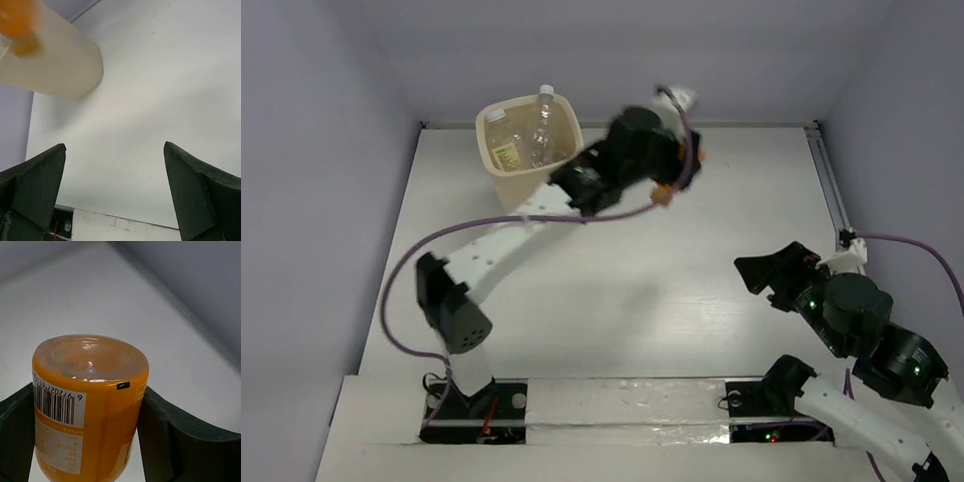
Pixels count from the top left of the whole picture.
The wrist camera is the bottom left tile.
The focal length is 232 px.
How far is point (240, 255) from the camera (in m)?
0.499
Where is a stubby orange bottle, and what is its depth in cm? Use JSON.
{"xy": [90, 387], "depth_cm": 9.5}
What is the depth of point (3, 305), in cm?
53.1
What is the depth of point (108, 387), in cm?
9.7
